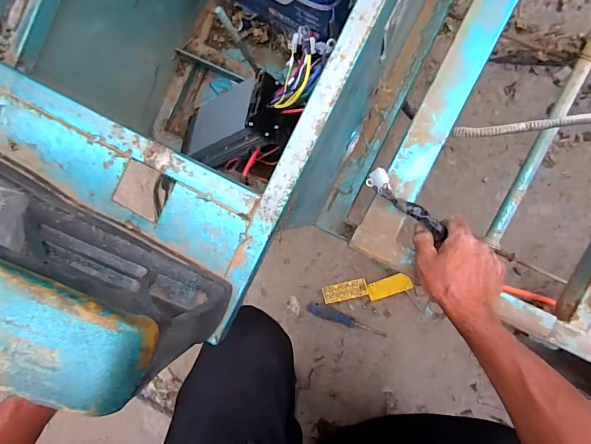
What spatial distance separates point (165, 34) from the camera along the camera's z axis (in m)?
0.58

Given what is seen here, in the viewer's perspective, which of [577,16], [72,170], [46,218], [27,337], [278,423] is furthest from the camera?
[577,16]

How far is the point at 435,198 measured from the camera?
85.1 centimetres

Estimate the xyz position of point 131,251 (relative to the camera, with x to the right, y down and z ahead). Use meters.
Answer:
(-0.115, 0.021, 0.284)

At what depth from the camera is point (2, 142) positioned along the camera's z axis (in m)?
0.34

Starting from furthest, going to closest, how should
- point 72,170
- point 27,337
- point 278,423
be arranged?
point 278,423 → point 72,170 → point 27,337

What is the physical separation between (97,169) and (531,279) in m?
0.83

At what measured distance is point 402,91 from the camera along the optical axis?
0.61m

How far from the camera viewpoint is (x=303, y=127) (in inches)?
11.99

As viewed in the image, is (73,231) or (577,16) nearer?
(73,231)

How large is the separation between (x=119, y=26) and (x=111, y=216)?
0.29m

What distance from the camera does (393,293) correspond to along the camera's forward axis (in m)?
0.87

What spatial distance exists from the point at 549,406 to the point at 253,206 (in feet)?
1.05

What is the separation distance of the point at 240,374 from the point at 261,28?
0.48 m

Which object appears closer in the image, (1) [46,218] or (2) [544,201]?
(1) [46,218]

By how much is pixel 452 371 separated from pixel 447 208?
337mm

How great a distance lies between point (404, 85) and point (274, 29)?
0.677ft

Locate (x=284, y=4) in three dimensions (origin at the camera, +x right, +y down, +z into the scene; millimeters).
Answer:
(-16, -274, 529)

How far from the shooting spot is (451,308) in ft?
1.55

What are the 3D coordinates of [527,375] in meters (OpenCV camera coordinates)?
(0.220, 0.146, 0.398)

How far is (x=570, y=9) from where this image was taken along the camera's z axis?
0.82m

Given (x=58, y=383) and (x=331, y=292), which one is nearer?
(x=58, y=383)

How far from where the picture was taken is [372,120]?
2.010ft
